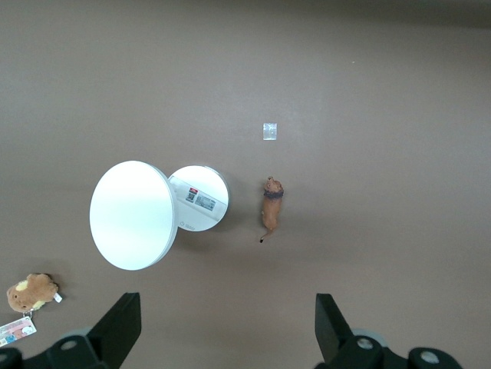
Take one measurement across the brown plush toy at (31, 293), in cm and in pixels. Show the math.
Actual size ≈ 5.7 cm
Endpoints: (23, 280), (40, 306)
Apparent size = √((40 - 23)² + (306 - 280)²) = 31 px
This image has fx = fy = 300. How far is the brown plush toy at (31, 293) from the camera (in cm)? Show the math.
Depth = focal length · actual size / apparent size = 300 · 5.7 / 31 = 55.2 cm
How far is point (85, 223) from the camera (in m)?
0.564
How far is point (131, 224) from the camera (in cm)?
32.1
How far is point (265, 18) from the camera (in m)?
0.525
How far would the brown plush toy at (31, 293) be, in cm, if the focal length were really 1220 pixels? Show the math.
Depth = focal length · actual size / apparent size = 1220 · 5.7 / 31 = 224.3 cm
